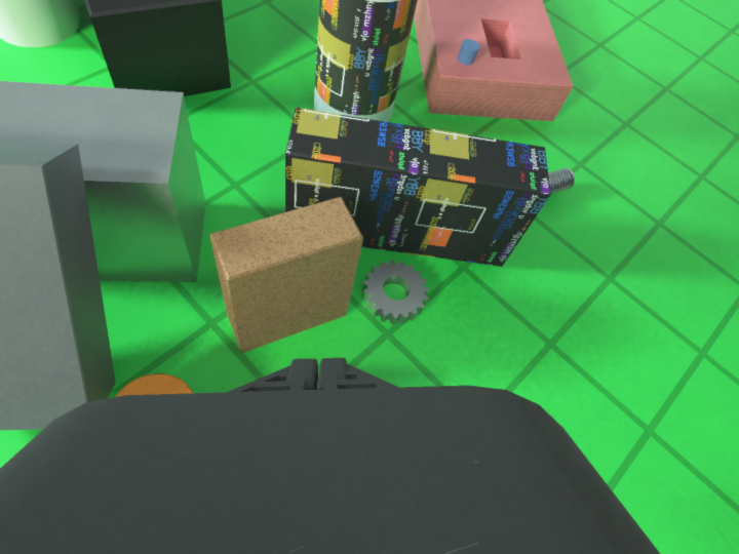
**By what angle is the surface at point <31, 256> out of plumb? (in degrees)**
34°

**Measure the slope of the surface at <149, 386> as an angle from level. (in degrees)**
0°

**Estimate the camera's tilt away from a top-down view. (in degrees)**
31°

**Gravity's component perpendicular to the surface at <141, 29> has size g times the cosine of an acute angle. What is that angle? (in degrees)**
90°

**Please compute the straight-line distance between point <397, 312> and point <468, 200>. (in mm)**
59 mm

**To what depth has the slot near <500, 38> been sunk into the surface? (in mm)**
19 mm

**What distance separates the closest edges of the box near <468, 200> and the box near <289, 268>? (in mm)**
22 mm

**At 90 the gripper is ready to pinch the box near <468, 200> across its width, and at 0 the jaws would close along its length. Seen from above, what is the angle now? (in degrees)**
6°

